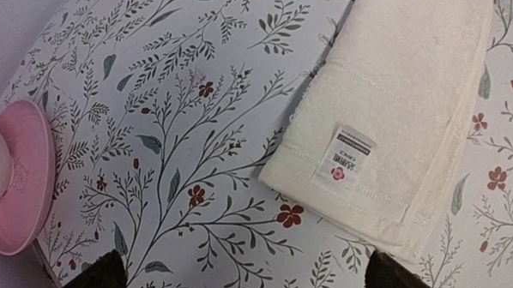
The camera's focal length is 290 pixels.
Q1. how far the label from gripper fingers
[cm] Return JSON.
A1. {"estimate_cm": 12.7}

